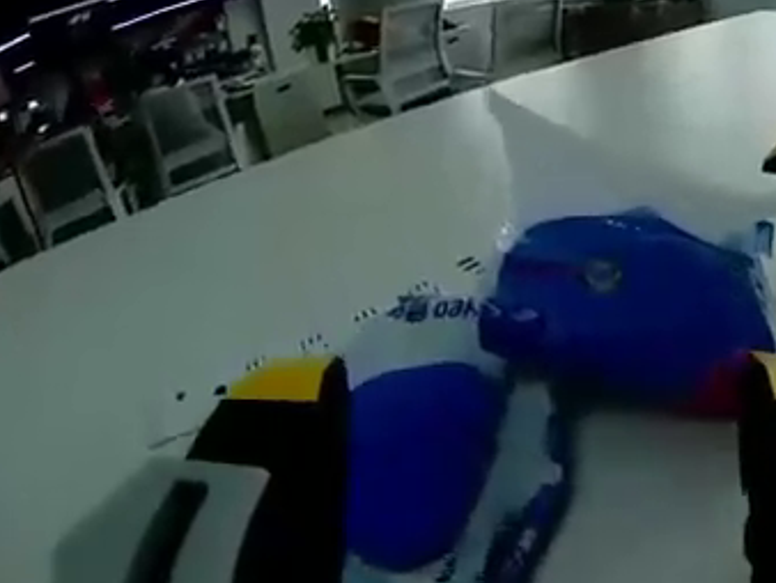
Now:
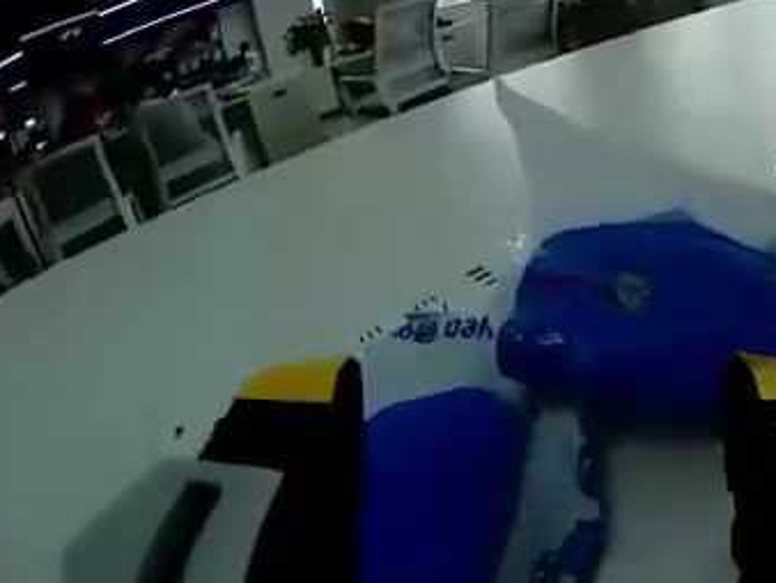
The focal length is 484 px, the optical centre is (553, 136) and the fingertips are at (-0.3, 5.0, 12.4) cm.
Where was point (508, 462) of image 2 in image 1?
[483, 429]
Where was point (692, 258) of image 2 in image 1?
[657, 249]
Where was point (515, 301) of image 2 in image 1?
[497, 283]
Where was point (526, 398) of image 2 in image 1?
[506, 372]
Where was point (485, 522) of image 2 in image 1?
[460, 478]
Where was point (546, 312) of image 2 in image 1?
[525, 294]
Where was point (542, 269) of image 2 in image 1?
[525, 256]
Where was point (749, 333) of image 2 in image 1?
[707, 321]
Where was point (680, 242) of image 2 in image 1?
[645, 234]
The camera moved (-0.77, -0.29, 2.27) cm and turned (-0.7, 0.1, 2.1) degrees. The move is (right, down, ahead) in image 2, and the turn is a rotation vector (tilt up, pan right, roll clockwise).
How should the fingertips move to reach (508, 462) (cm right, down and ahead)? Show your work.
Match in image 1: (483, 429)
Lens distortion: too large to triangulate
Depth by eye ~ 15.7 cm
Right of the camera ~ -1.8 cm
Down from the camera ~ 12.7 cm
From the fingertips = (right, down, depth) - fingertips = (-1.8, 12.7, 15.7) - (-0.3, 5.0, 12.4) = (-1.5, 7.7, 3.3) cm
Would the fingertips close on that exact spot? no
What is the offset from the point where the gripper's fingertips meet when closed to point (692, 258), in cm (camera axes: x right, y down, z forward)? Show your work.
Match in image 1: (657, 249)
Lens distortion: too large to triangulate
Depth by eye ~ 17.3 cm
Right of the camera ~ 5.2 cm
Down from the camera ~ 4.6 cm
From the fingertips = (right, down, depth) - fingertips = (5.2, 4.6, 17.3) - (-0.3, 5.0, 12.4) = (5.5, -0.4, 4.9) cm
Would the fingertips close on that exact spot? no
